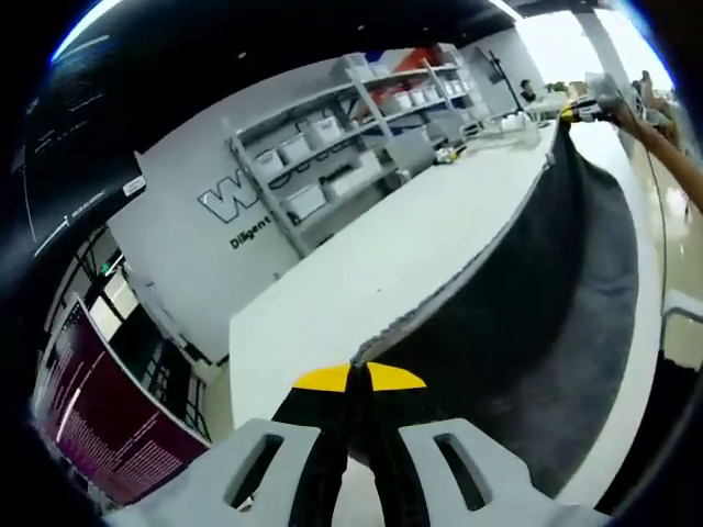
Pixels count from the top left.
[request] what is distance of the white table at (x=374, y=264) to the camera
(in millimeters) Return JSON.
[reply] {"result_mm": 683}
[request] What's the distance to point (x=393, y=200) from the camera position? (in millimeters) Return JSON.
[reply] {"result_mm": 1124}
[request] what is distance of point (x=181, y=137) to the camera
(in millimeters) Return JSON.
[reply] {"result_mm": 1828}
